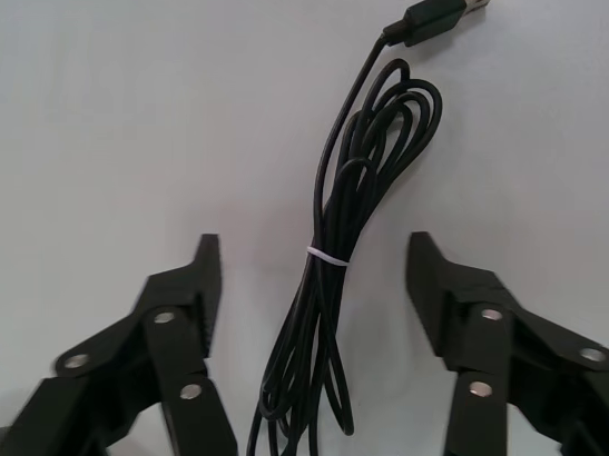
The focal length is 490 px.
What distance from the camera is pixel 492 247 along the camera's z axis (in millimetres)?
169

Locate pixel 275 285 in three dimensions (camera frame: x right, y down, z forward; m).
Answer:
(-0.011, 0.022, 0.186)

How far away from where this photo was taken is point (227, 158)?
190mm

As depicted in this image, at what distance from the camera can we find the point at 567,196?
165 mm

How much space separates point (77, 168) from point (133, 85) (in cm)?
4.3

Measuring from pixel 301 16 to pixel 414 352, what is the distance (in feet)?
0.432

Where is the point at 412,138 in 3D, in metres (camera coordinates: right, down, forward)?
(0.037, -0.031, 0.169)

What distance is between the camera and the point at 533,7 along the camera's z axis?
0.167m

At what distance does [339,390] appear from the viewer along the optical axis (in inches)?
6.82

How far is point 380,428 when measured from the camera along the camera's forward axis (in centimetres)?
17.8

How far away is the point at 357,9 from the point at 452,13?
38 mm

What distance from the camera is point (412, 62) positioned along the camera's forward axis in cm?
17.5

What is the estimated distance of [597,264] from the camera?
163 mm

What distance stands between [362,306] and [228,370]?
59mm

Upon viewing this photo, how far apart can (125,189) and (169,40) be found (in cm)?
6.4

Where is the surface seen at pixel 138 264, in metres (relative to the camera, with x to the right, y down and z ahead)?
(-0.069, 0.015, 0.198)

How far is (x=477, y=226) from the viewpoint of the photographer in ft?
0.559

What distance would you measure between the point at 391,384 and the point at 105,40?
7.12 inches
